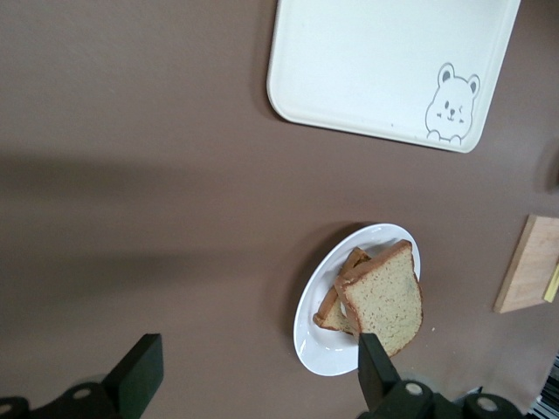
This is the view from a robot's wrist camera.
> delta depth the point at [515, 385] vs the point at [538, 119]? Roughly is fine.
Approximately 444 millimeters
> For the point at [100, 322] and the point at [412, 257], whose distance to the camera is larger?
The point at [412, 257]
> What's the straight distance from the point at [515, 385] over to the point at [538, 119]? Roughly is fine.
Approximately 888 millimeters
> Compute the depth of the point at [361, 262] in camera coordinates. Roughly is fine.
Approximately 435 millimeters
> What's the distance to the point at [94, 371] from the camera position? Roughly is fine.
Approximately 310 millimeters
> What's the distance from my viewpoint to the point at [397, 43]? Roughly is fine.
Approximately 388 millimeters
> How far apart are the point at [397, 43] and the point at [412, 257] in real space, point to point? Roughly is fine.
Approximately 259 millimeters
